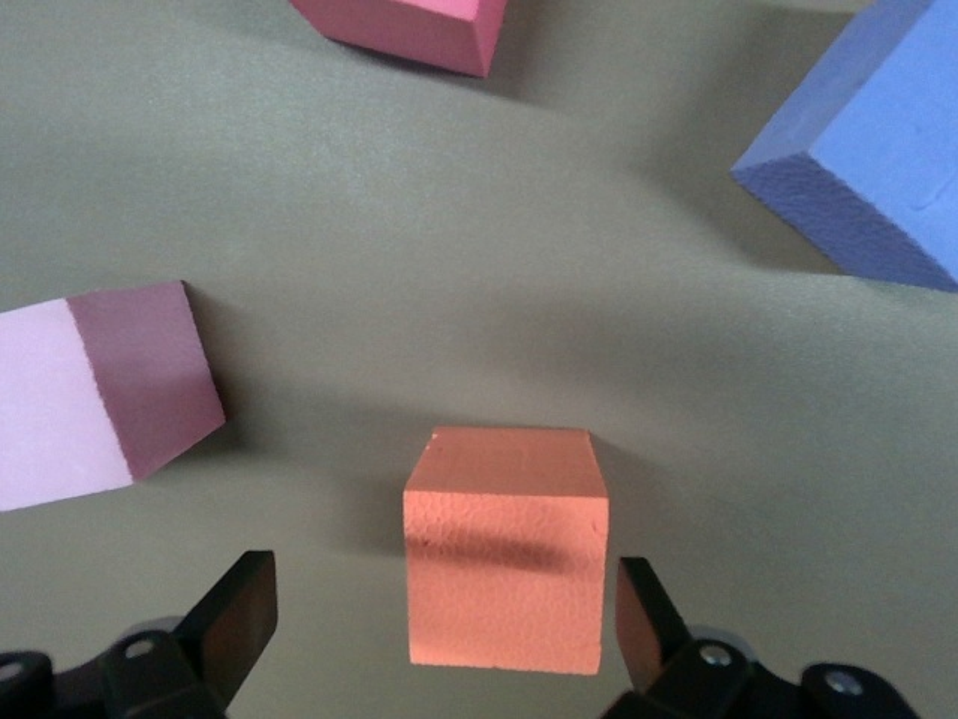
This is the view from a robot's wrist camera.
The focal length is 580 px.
Distance from the claw tips to the pink block seen at (90, 411) is estimated at 0.12 m.
Distance from the fingertips to the orange block seen at (506, 566): 0.02 m.
